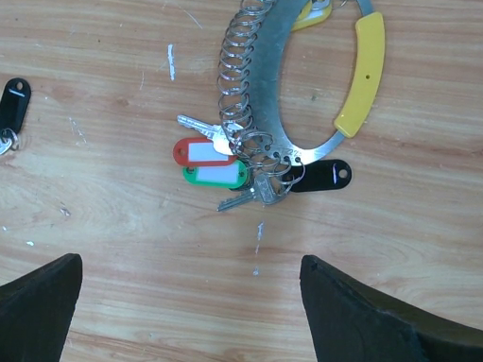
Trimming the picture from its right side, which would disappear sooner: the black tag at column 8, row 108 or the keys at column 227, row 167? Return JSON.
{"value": "the keys"}
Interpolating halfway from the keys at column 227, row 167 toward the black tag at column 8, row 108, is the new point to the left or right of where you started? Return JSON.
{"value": "left"}
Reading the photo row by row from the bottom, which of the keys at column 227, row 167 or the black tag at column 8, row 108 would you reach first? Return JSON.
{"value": "the keys"}
